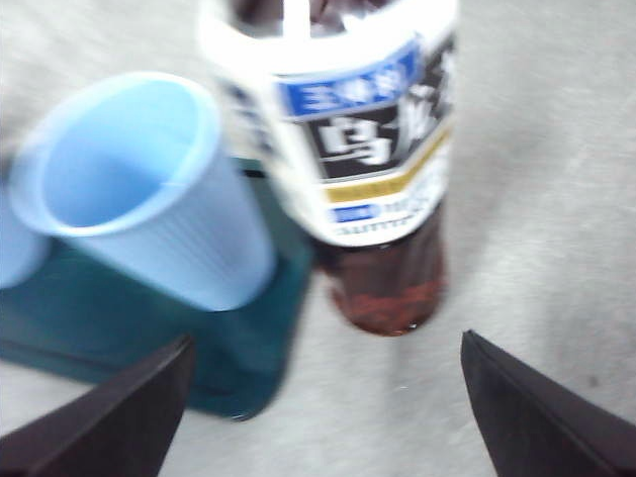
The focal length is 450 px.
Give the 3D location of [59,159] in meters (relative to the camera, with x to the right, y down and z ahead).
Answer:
(-0.115, -0.035, 0.206)

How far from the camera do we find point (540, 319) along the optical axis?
0.228 metres

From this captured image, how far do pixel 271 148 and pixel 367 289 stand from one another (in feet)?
0.288

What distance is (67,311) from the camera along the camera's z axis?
0.288 meters

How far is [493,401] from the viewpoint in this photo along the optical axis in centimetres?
10.1

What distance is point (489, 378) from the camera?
10.2 centimetres

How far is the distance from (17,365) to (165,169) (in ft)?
0.500

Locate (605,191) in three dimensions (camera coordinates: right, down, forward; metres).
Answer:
(0.162, -0.027, 0.255)

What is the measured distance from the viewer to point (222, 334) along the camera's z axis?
0.846 ft

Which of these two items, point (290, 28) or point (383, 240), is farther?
point (383, 240)

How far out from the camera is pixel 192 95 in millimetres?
195

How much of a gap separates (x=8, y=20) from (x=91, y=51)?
159 mm

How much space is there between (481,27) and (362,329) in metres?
0.252

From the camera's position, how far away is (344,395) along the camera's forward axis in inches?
9.07

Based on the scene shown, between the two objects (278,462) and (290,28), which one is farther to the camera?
(278,462)

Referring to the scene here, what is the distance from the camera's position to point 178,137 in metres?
0.231

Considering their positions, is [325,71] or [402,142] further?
[402,142]

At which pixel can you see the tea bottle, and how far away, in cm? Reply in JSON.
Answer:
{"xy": [369, 160], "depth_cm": 12.1}
